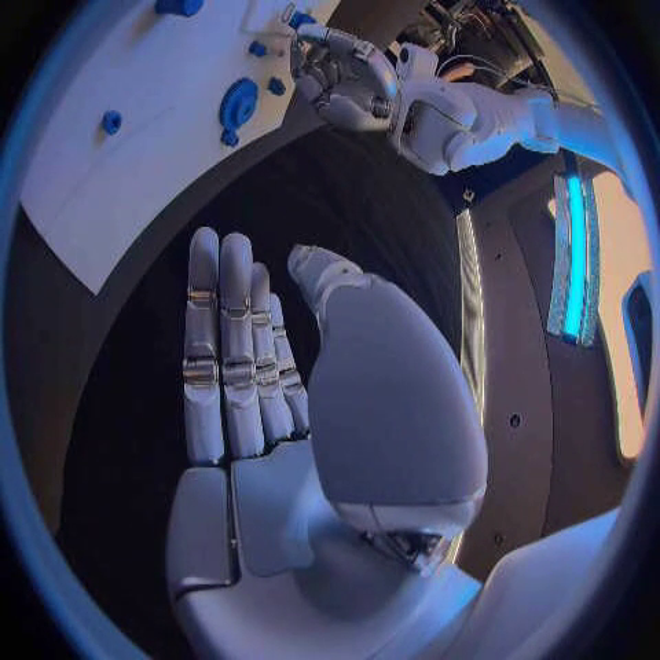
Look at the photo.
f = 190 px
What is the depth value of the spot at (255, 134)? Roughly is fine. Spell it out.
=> twenty-four centimetres
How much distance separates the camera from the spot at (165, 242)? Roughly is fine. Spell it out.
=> twenty-two centimetres
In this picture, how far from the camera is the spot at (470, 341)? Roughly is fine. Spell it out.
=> one hundred thirty-three centimetres
